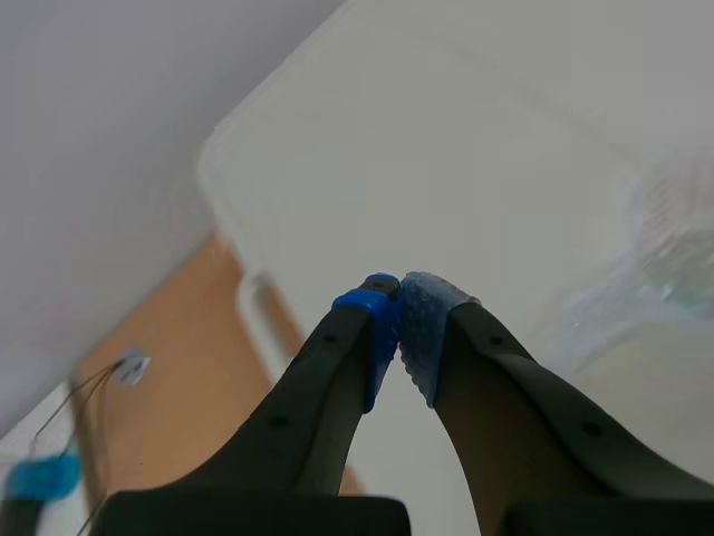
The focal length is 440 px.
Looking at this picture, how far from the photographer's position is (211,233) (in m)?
0.77

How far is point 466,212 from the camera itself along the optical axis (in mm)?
325

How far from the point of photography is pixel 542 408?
2.75 inches

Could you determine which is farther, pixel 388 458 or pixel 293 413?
pixel 388 458

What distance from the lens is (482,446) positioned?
0.09 m

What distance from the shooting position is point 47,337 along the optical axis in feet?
2.39

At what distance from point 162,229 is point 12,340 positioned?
29.6cm

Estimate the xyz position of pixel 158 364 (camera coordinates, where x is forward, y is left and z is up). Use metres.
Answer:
(0.709, 0.327, -0.143)

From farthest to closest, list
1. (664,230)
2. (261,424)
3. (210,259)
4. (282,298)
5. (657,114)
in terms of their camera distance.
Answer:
(210,259), (282,298), (657,114), (664,230), (261,424)

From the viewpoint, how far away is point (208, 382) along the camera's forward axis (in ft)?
2.14

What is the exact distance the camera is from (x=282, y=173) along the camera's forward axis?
42.7 cm

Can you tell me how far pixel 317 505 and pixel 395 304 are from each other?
0.249 ft

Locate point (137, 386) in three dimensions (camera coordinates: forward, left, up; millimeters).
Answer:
(712, 364, -181)

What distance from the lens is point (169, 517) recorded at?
45 mm

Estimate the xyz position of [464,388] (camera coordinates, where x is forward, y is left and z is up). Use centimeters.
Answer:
(9.4, -2.2, -2.4)

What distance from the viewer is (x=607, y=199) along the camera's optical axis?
28.4 cm

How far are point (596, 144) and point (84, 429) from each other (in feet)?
2.73

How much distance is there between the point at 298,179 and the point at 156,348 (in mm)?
469

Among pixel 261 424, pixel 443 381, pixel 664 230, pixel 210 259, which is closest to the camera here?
pixel 261 424

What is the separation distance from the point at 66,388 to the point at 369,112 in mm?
741

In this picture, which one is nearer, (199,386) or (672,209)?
(672,209)

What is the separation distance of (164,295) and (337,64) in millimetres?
514
